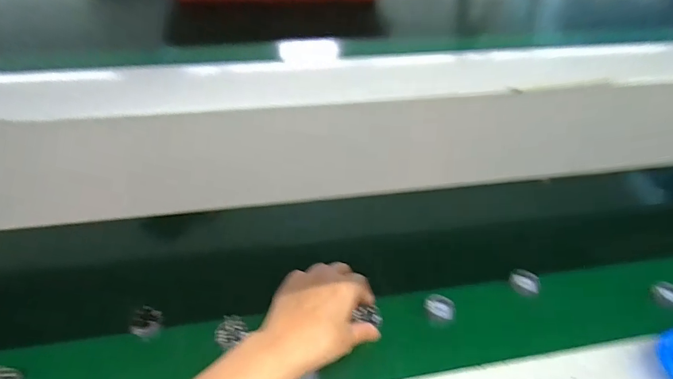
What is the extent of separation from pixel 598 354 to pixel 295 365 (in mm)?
298

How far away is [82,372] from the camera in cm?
40.7

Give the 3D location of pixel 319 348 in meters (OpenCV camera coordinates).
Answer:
(-0.014, 0.131, 0.344)

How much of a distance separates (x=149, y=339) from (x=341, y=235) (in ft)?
2.106

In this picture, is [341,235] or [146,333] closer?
[146,333]

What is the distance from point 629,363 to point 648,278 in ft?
0.419

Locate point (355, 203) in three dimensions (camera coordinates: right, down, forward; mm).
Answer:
(45, 34, 1017)

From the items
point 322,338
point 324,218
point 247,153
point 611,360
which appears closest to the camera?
point 322,338

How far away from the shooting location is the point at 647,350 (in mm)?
401

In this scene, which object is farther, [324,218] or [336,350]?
[324,218]

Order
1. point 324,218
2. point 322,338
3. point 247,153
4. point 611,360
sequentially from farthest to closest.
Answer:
point 324,218
point 247,153
point 611,360
point 322,338

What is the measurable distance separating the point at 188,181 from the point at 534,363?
2.466ft

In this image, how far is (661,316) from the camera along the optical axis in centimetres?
47.6

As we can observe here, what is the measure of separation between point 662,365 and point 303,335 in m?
0.339

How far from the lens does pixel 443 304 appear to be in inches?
17.81

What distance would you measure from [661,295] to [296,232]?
714 millimetres

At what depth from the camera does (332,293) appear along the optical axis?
1.209 feet

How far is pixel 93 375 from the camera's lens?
40.1 cm

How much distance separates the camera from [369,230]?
1.020 meters

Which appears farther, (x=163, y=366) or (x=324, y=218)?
(x=324, y=218)

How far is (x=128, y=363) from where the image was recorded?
15.94 inches

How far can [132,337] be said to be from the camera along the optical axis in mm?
411

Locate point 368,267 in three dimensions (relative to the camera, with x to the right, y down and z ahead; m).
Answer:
(0.078, 0.192, 1.026)
